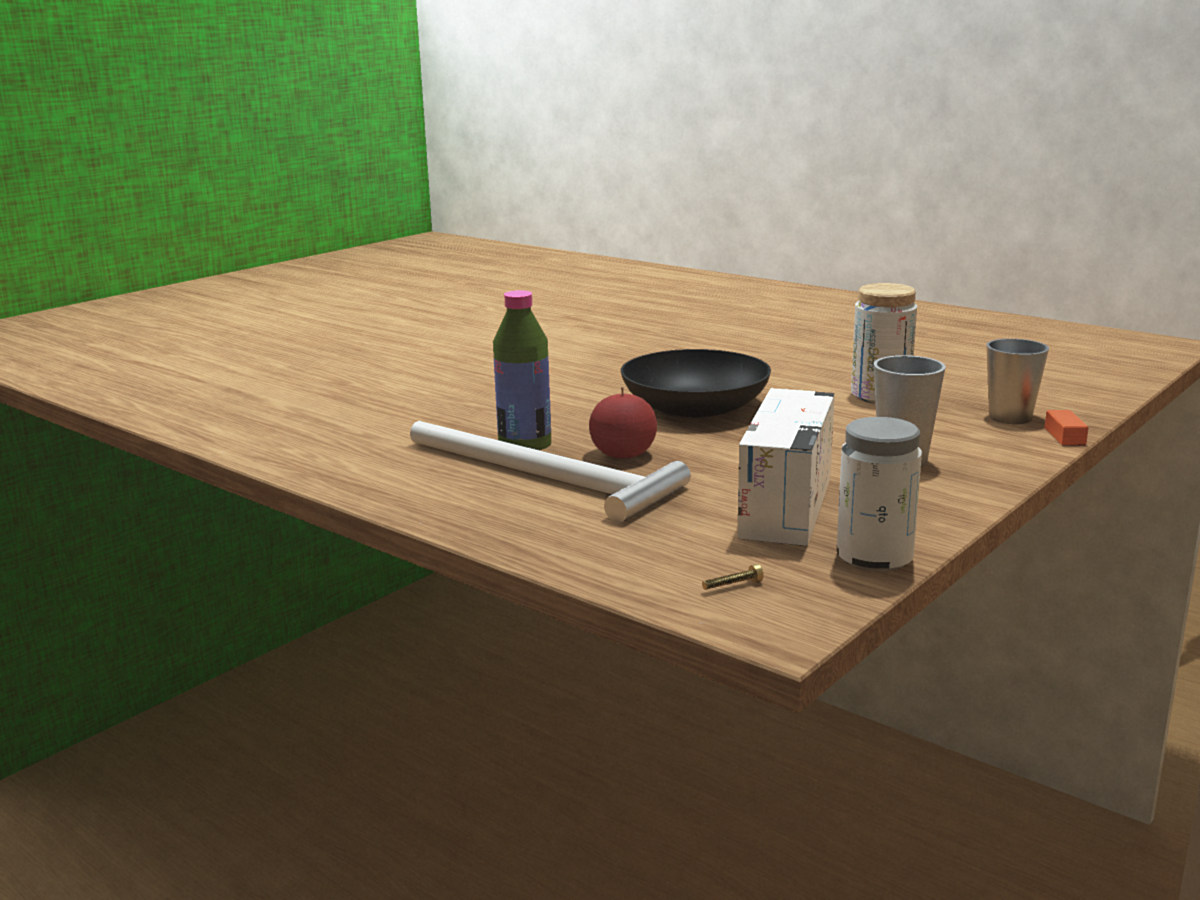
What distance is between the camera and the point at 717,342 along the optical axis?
67.94 inches

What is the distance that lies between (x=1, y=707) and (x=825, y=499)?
1604mm

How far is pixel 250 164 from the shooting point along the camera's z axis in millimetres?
2248

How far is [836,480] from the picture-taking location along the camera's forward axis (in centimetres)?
122.3

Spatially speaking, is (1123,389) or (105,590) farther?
(105,590)

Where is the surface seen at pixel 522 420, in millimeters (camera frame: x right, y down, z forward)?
(-84, -32, 1305)

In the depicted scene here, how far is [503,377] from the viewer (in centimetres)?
129.5

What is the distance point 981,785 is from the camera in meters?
2.044

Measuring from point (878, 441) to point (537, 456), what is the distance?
1.273 ft

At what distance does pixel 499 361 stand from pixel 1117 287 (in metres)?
0.969

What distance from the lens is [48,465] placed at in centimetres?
206.6

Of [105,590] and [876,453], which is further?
[105,590]

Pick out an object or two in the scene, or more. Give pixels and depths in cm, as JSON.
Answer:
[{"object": "box", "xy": [785, 467], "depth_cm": 105.8}, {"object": "bottle", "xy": [522, 376], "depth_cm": 128.8}]

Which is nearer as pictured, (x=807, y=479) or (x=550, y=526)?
(x=807, y=479)

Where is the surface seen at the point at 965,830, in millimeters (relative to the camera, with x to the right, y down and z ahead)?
(586, 610, 1934)

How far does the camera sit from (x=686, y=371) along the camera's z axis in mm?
1515

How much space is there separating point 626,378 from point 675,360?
5.12 inches

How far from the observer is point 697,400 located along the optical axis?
136.1 centimetres
